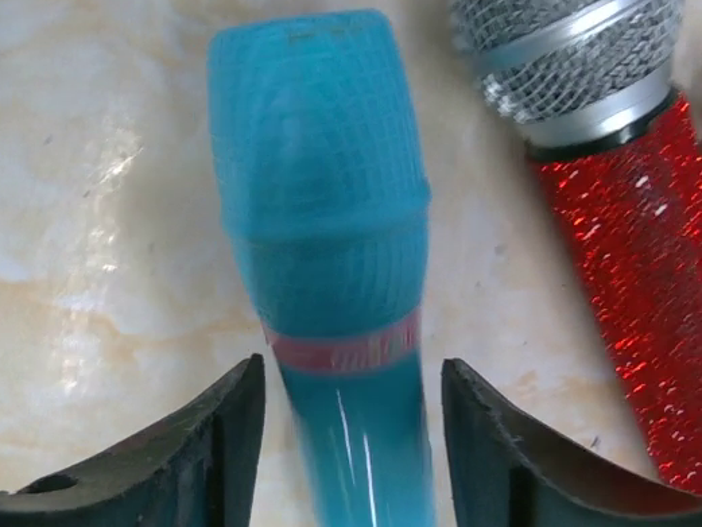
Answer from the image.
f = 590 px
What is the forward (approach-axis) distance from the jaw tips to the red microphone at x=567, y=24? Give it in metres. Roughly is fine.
About 0.03 metres.

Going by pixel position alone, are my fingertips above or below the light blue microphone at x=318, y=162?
In the image, the fingertips are below the light blue microphone at x=318, y=162.

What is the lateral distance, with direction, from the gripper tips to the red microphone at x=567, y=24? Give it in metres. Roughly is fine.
My estimate is 0.04 metres to the right.

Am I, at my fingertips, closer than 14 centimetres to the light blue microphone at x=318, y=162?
yes

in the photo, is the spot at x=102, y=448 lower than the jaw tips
Yes.

